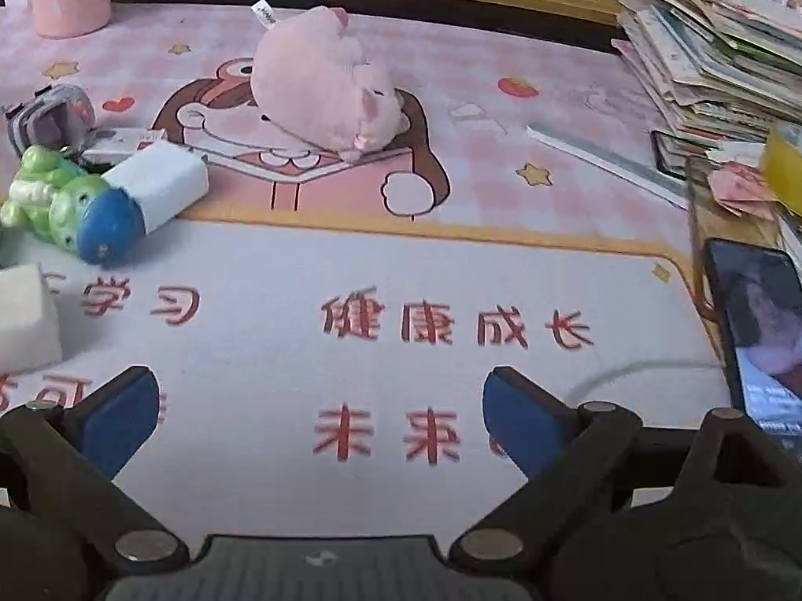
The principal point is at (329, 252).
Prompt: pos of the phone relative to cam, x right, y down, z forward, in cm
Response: (24.9, 6.3, 24.5)

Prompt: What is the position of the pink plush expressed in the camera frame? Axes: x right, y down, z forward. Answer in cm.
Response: (0.7, -9.5, 35.9)

